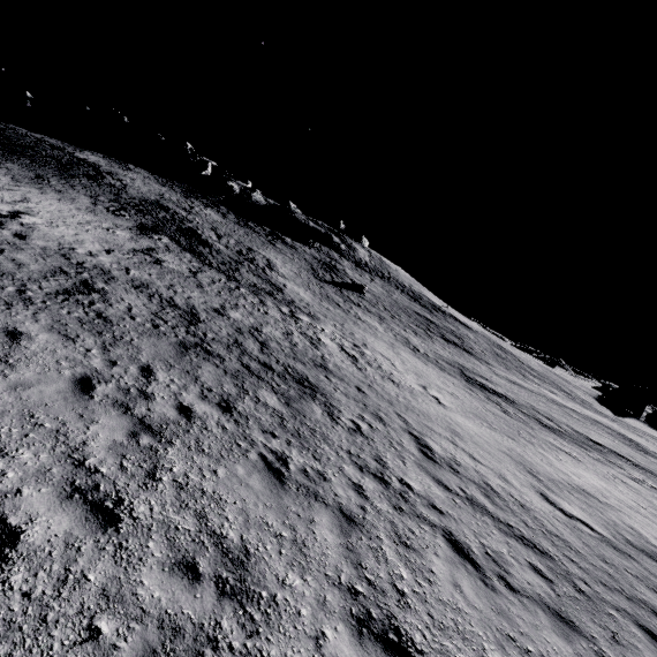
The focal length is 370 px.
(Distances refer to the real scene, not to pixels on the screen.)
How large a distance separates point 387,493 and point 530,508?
5.45 meters

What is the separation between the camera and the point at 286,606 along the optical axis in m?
4.45

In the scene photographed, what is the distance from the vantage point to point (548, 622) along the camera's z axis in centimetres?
618

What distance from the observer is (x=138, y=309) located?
42.3 feet

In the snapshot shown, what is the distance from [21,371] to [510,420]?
2280 centimetres

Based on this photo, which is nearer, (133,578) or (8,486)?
(133,578)

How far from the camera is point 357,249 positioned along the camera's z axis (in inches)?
2822

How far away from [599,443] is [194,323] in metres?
30.4

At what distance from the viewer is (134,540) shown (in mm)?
4470

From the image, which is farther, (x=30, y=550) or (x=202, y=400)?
(x=202, y=400)

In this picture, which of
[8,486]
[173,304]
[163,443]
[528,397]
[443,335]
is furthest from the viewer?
[443,335]

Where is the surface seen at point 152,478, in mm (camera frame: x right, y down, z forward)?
(-2705, 2325, 5571)

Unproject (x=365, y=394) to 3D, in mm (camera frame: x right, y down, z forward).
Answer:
(1478, 2646, 14479)

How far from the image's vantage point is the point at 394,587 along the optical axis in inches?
216

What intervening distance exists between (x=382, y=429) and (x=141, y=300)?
10.1 meters

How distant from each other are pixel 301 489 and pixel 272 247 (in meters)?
40.1

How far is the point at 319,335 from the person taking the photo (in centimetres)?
2065

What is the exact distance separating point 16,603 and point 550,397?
154 ft

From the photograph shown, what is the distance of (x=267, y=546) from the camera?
17.1 feet

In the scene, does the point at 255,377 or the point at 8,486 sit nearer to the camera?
the point at 8,486

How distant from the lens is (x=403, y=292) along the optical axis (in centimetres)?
6362

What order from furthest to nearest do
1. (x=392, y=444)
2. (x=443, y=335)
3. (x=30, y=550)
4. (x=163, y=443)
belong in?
(x=443, y=335) > (x=392, y=444) > (x=163, y=443) > (x=30, y=550)

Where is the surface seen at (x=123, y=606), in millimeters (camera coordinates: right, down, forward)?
(-2128, 2901, 3711)
